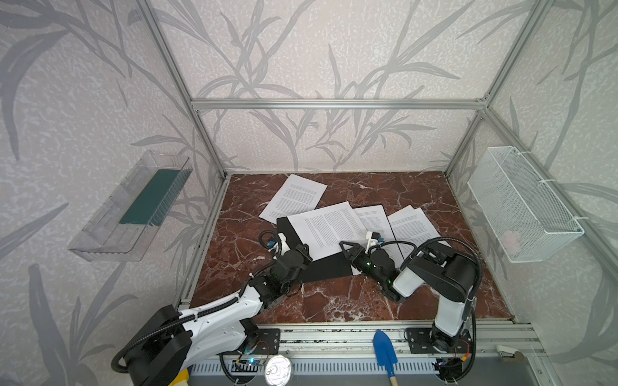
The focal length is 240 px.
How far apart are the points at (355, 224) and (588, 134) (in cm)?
73.2
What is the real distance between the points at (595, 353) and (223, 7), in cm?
141.3
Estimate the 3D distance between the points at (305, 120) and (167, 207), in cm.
63.5
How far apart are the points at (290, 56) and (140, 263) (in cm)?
84.6
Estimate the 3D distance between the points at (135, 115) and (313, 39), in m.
0.611
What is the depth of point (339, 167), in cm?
126.0
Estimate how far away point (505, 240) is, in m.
0.754
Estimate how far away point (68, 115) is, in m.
0.525
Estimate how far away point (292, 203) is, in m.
1.116
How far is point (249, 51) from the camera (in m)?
0.833
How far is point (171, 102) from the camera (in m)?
0.871
